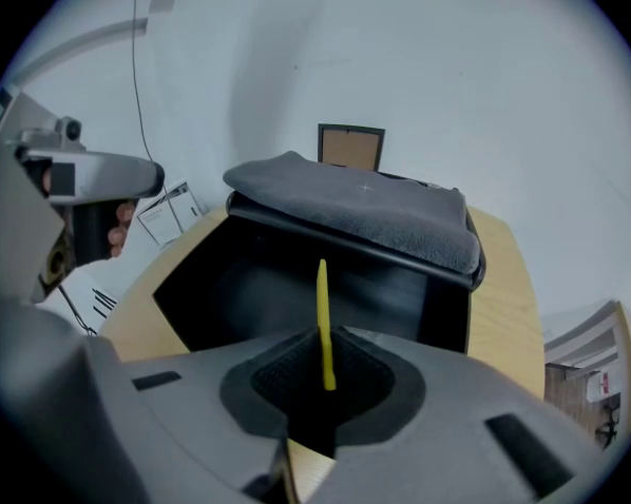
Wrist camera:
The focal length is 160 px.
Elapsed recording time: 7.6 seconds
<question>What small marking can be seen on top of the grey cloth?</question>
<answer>A small light cross or plus shape</answer>
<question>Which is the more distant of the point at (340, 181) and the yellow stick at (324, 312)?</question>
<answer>It's the point at (340, 181).</answer>
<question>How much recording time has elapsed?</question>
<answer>7.6 seconds</answer>
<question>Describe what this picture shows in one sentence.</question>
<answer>A gripper holds a thin yellow stick in front of an open black container on a light wooden table, with a folded grey cloth resting at the container's far side and a pale wall behind.</answer>
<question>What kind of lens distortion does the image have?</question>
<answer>Wide-angle, fisheye-like curving with dark corners</answer>
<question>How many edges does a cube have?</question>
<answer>12 edges</answer>
